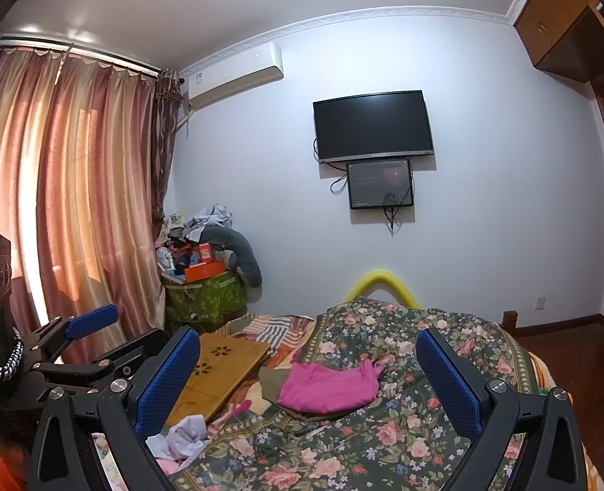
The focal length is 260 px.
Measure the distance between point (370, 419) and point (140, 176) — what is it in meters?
2.067

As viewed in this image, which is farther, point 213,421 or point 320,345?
point 320,345

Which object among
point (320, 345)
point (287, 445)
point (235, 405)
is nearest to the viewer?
point (287, 445)

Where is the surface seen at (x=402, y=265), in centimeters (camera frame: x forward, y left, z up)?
(158.0, -65.1, -12.7)

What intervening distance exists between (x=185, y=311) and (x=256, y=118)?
1488mm

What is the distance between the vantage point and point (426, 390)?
46.2 cm

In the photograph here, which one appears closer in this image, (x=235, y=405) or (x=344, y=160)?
(x=235, y=405)

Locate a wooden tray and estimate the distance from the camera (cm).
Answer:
(220, 373), 74.7 cm

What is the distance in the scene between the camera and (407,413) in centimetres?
41.2

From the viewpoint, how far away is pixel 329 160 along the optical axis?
5.157 feet

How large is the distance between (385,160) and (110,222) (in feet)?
6.054

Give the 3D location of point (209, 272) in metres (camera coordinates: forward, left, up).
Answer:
(1.591, 0.600, -0.170)

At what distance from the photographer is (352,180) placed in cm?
153.8

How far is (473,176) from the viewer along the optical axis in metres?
1.336

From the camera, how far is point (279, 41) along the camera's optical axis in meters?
1.602

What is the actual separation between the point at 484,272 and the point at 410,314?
95.6 cm

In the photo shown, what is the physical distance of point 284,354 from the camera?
3.242 feet

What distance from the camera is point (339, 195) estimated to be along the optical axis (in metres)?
1.658
